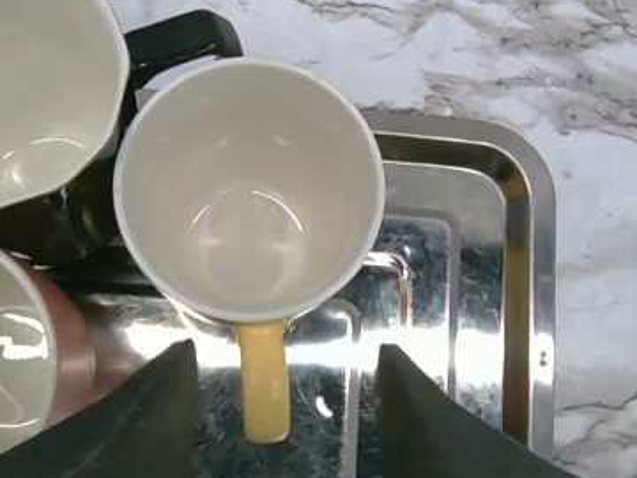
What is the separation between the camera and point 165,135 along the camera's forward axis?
0.710ft

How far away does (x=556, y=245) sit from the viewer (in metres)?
0.315

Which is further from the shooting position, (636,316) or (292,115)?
(636,316)

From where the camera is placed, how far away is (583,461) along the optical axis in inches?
12.18

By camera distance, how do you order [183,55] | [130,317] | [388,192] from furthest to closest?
[388,192] → [130,317] → [183,55]

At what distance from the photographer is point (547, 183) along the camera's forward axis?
1.046ft

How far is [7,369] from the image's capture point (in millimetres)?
277

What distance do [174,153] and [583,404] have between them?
21.6 cm

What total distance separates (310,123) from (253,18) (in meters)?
0.123

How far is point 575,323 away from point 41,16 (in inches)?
10.00

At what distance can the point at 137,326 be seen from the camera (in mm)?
296

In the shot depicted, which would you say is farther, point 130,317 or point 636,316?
point 636,316

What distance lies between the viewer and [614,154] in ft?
1.110

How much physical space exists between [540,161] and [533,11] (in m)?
0.082

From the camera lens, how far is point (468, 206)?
323 millimetres

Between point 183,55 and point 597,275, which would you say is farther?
point 597,275

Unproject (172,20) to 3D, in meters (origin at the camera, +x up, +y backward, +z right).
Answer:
(0.068, -0.218, -0.045)

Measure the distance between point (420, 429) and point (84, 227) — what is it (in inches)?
6.71

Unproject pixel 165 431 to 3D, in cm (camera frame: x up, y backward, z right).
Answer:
(-3.2, -11.5, -2.6)

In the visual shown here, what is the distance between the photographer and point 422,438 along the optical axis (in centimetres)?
9.2

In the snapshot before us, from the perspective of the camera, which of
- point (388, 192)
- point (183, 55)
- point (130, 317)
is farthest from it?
point (388, 192)

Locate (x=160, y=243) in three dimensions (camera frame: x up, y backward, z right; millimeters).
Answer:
(-2, -219, -50)

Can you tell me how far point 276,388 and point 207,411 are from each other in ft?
0.319
